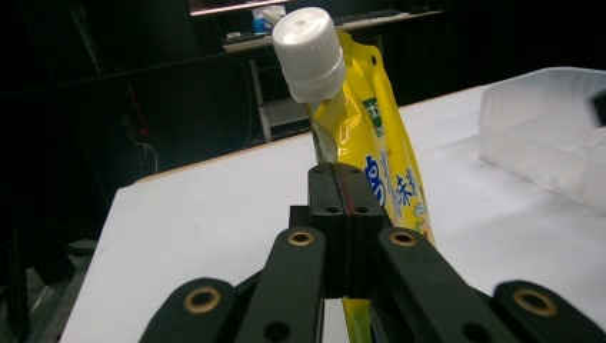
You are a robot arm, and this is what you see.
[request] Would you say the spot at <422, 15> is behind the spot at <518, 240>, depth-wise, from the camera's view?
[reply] yep
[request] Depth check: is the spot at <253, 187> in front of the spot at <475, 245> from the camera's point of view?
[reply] nope
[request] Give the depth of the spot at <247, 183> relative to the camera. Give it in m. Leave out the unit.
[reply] 0.451
